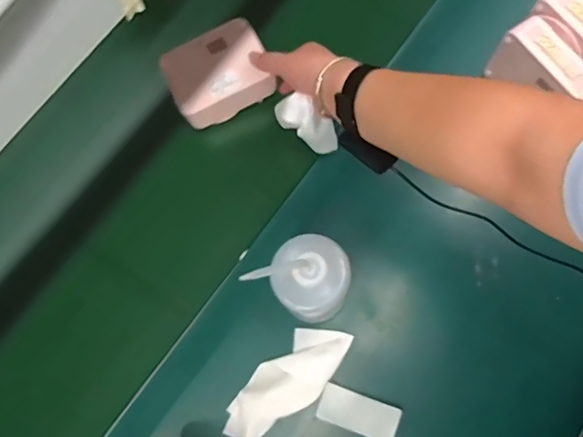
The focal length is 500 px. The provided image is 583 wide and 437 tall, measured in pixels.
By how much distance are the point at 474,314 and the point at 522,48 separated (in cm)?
36.2

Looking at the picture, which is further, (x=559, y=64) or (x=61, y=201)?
(x=61, y=201)

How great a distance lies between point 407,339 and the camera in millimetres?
713

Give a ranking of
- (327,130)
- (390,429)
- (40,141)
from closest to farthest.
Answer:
(390,429)
(327,130)
(40,141)

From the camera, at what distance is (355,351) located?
0.707 meters

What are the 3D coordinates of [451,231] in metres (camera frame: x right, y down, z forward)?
(0.232, 0.019, 0.707)

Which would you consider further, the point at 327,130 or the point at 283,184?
the point at 283,184

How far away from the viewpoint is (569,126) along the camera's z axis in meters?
0.313

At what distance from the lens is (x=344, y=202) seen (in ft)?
2.418

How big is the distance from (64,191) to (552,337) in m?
0.686

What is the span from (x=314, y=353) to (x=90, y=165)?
1.295 ft

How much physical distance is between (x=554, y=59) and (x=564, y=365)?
40.0 centimetres

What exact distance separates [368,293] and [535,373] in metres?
0.257

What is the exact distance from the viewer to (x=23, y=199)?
0.652m

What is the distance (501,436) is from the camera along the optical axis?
647 millimetres

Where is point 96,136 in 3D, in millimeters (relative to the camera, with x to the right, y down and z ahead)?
(-262, -109, 707)

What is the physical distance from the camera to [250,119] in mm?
701

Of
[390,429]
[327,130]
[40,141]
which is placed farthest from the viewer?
[40,141]

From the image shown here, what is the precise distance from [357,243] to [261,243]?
0.473ft

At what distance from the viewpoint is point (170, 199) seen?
73.5cm

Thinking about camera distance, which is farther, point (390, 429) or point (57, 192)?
point (57, 192)

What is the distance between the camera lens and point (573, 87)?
54.9cm

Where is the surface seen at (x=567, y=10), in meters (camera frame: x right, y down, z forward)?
(0.319, -0.239, 0.568)
